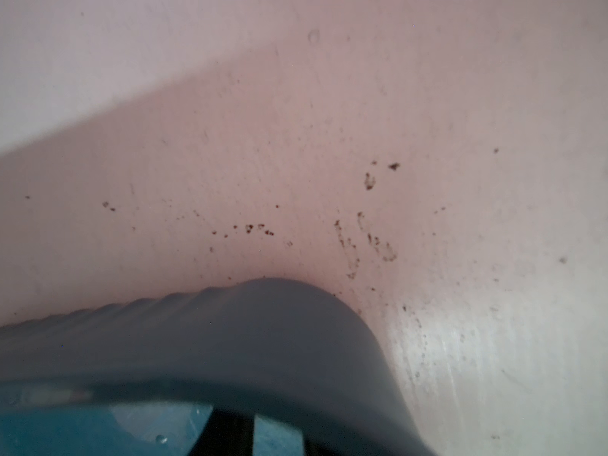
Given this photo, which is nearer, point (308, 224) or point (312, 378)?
point (312, 378)

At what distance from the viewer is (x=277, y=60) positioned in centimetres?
8.9

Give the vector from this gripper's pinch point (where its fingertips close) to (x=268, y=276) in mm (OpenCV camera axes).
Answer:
(-7, -32, 8)

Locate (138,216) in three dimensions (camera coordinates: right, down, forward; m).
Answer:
(-0.071, -0.005, 0.104)

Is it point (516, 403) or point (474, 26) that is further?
point (516, 403)

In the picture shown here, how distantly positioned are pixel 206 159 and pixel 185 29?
4.3 cm

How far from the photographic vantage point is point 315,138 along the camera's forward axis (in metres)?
0.092

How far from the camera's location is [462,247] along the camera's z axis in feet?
0.311

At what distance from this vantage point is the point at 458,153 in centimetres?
8.9

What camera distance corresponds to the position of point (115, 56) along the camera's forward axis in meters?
0.092

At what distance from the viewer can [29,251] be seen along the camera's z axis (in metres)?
0.112

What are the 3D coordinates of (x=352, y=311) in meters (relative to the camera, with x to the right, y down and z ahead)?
(0.019, 0.031, 0.103)

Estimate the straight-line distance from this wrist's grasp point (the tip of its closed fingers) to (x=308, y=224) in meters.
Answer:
0.053

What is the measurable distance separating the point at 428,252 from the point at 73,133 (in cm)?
14.9

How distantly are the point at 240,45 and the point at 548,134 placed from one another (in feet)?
0.341

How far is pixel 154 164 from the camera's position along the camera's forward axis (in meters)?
0.099

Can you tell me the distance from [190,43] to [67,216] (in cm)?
8.9

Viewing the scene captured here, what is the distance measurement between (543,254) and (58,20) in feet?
0.640

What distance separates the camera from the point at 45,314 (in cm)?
11.9

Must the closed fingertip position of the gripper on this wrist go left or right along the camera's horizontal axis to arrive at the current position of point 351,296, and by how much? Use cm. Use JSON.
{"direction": "right", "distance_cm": 2.6}

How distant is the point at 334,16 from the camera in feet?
0.279

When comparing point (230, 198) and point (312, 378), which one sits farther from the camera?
point (230, 198)

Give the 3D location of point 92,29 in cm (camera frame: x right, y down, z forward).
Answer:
(-8.1, -7.1, 9.1)

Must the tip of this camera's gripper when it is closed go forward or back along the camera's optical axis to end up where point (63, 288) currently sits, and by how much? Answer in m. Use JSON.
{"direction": "forward", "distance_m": 0.020}

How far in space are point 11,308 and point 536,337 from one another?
23.7 centimetres
